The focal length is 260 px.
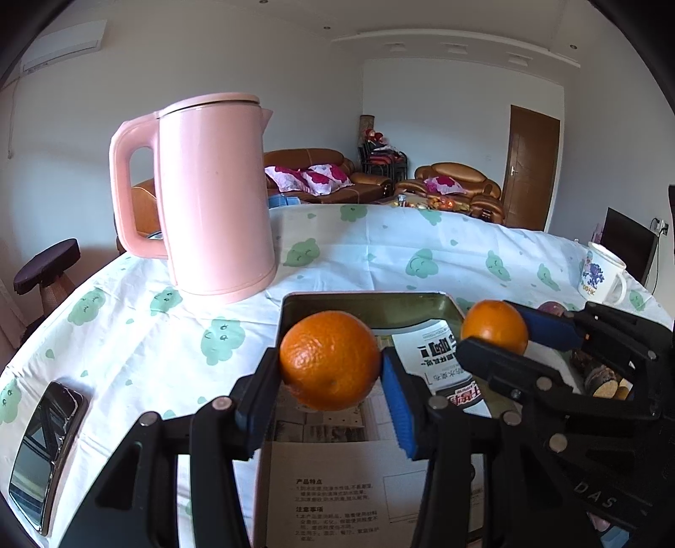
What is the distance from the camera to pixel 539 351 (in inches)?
8.00

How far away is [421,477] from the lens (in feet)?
0.399

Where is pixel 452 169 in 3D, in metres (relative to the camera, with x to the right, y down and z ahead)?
(1.800, -1.764, 3.219)

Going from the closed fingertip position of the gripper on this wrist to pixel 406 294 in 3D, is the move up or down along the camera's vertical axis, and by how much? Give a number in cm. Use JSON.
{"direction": "up", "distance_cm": 2.9}

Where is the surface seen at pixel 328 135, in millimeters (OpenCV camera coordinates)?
(-35, -2284, 3384)

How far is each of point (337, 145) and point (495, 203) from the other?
250.3cm

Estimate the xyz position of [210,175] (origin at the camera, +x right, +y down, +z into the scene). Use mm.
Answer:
(-118, -112, 217)

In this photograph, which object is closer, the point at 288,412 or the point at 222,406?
the point at 222,406

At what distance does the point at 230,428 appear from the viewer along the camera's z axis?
68 mm

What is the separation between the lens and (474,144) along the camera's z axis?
3.142 metres

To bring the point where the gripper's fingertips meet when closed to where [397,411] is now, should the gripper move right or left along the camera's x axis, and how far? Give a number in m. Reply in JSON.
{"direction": "right", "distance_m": 0.025}

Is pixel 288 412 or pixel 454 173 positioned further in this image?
pixel 454 173

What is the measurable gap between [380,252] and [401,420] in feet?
1.036

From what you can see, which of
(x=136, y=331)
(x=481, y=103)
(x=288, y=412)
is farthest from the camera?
(x=481, y=103)

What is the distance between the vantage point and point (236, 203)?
24.7 centimetres

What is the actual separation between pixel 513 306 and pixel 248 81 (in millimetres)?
3136

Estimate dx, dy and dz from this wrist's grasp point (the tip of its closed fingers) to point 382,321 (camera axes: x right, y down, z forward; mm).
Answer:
(49, -3, 108)

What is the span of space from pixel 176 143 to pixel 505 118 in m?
4.528

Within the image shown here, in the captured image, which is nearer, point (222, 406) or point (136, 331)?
point (222, 406)

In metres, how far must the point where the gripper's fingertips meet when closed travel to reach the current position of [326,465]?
0.074

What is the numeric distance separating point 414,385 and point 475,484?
111mm

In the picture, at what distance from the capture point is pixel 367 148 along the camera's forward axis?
3712 millimetres

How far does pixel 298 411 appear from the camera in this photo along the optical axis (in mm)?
166

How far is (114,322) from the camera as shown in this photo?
22.6 cm

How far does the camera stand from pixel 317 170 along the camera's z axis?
2.756 meters

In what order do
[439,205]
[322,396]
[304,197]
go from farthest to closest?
1. [304,197]
2. [439,205]
3. [322,396]

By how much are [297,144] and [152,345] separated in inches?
134.10
